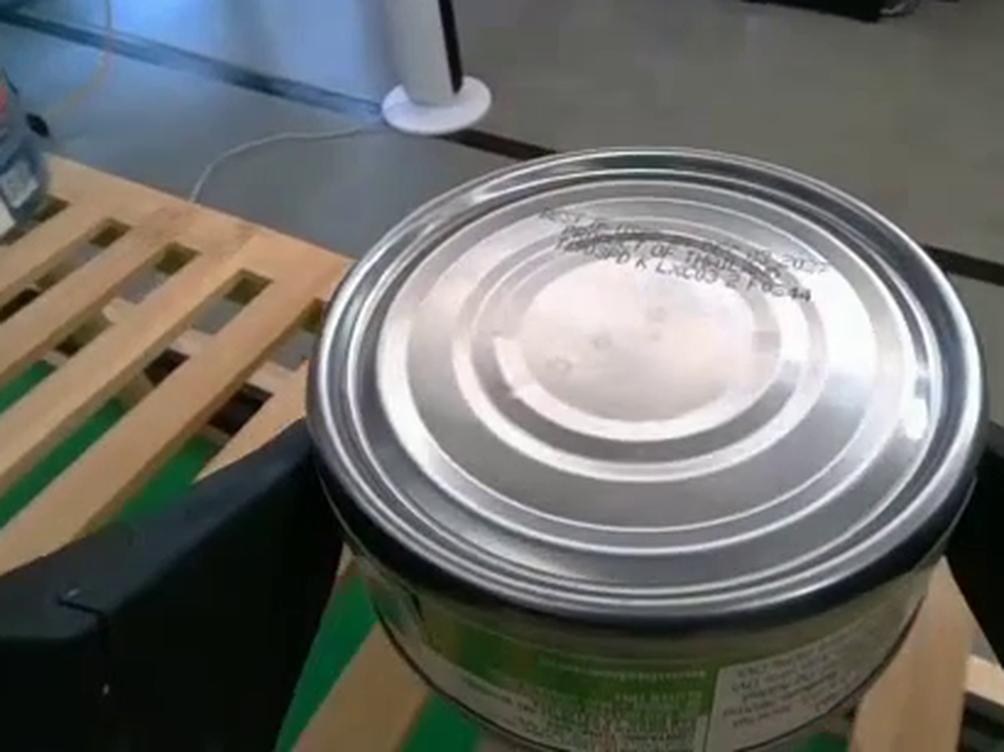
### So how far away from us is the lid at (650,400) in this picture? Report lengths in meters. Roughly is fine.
0.09 m.

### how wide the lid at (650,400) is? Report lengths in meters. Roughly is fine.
0.08 m.

